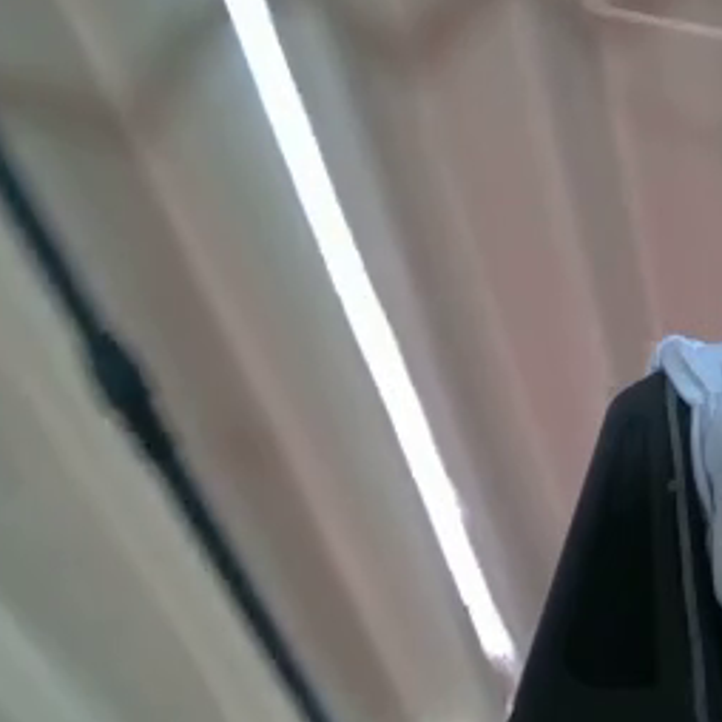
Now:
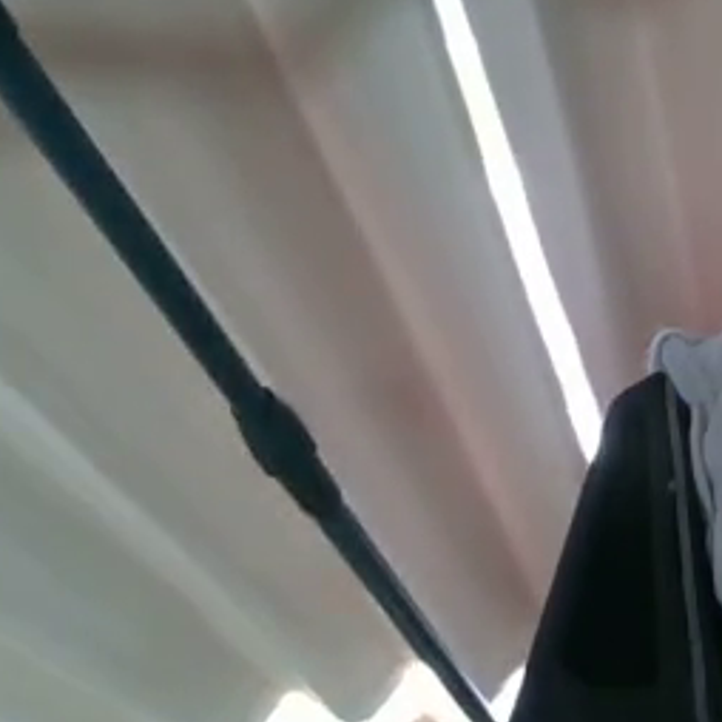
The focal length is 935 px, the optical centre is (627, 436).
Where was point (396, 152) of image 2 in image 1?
[226, 193]
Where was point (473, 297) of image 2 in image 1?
[302, 332]
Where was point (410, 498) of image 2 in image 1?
[259, 564]
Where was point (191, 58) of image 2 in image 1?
[47, 114]
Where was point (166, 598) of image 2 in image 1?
out of view
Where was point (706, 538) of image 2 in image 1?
on the gripper
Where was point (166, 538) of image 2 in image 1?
[8, 618]
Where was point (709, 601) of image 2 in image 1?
on the gripper
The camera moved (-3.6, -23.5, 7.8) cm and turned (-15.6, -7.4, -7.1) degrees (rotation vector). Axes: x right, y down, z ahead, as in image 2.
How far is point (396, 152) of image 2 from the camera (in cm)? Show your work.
Match in image 1: (226, 193)
Lens distortion: small
Without the rotation = (226, 193) rotated by (15.6, 7.4, 7.1) degrees = (374, -134)
Parallax in y = -134 - 152 = -286 px
Pixels from centre = -134 - 436 = -570 px
Depth = (focal length · move down - pixels from centre · move ahead) / parallax = (935 · (-23.5) - (-570) · 7.8) / (-286) = (-21972.5 - (-4446)) / (-286) = -17526.5 / (-286) = 61.3 cm
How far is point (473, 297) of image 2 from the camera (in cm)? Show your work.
Match in image 1: (302, 332)
Lens distortion: small
Without the rotation = (302, 332) rotated by (15.6, 7.4, 7.1) degrees = (445, 34)
Parallax in y = 34 - 297 = -263 px
Pixels from centre = 34 - 436 = -402 px
Depth = (focal length · move down - pixels from centre · move ahead) / parallax = (935 · (-23.5) - (-402) · 7.8) / (-263) = (-21972.5 - (-3135.6)) / (-263) = -18836.9 / (-263) = 71.6 cm
